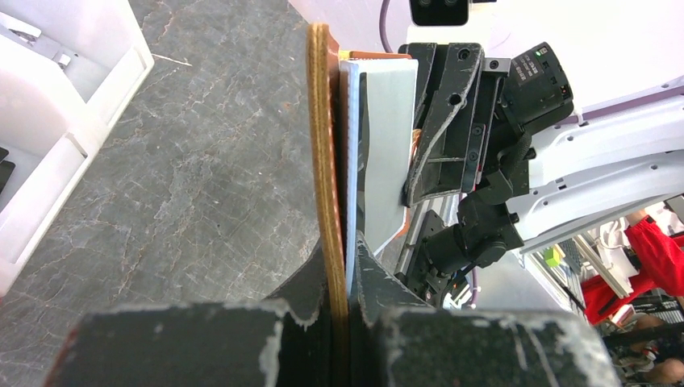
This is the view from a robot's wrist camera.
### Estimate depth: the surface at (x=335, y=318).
7.7 cm.

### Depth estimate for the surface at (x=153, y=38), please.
39.9 cm.

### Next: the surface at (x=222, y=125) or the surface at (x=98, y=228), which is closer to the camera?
The surface at (x=98, y=228).

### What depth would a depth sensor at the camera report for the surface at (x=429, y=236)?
54.8 cm.

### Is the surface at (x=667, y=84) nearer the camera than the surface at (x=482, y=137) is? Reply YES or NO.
NO.

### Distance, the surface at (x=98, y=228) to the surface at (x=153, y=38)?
24.8 cm.

